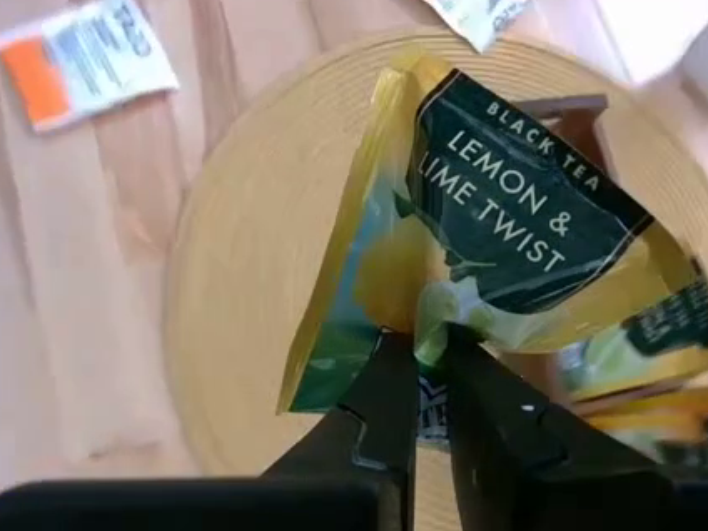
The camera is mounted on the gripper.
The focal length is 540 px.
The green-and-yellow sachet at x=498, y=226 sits 8.9 centimeters from the camera.
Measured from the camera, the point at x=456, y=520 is 28.3 centimeters away.
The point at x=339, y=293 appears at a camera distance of 10.0 centimeters.
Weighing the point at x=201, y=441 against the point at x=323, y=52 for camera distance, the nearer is the point at x=201, y=441.
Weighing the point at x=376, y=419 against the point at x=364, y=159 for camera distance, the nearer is the point at x=376, y=419.
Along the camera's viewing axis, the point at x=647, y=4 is 39.9 centimeters out.
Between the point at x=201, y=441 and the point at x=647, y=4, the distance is 43.3 centimeters.
